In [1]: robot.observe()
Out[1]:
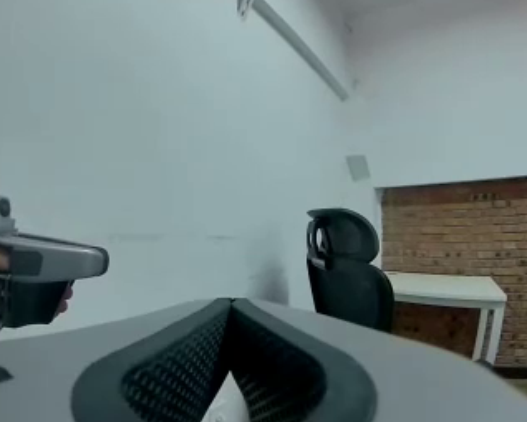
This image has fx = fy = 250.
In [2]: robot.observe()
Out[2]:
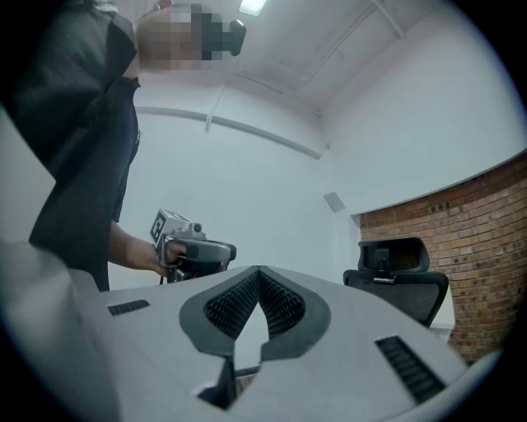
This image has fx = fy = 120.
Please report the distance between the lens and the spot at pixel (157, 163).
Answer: approx. 0.73 m
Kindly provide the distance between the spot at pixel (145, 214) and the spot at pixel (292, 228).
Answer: approx. 1.08 m
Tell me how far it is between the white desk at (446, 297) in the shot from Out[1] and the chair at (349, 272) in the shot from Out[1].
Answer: approx. 0.95 m
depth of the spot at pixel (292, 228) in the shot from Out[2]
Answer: approx. 1.02 m
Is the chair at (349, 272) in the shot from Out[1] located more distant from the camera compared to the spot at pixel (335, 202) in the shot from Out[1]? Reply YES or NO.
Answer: NO
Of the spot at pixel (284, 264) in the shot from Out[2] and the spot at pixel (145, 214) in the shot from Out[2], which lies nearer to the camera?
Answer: the spot at pixel (145, 214) in the shot from Out[2]
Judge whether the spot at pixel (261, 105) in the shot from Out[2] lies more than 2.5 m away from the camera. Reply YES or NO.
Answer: NO
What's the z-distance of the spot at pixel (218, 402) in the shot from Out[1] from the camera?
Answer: approx. 0.82 m
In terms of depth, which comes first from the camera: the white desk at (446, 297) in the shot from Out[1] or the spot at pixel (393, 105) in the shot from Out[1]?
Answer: the white desk at (446, 297) in the shot from Out[1]
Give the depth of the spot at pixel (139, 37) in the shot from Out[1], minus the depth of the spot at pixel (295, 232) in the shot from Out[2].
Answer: -0.42 m
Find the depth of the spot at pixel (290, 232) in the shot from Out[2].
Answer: approx. 1.00 m
